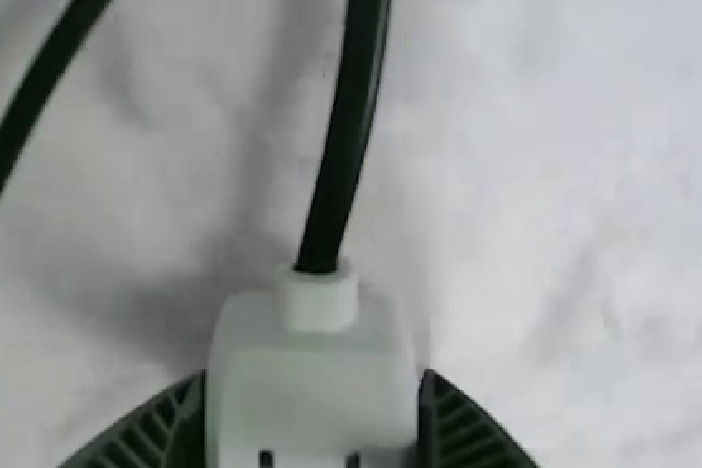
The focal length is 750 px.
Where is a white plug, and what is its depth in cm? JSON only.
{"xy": [313, 374], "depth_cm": 9.8}
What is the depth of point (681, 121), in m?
0.110
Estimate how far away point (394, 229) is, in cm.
12.6
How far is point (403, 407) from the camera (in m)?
0.099
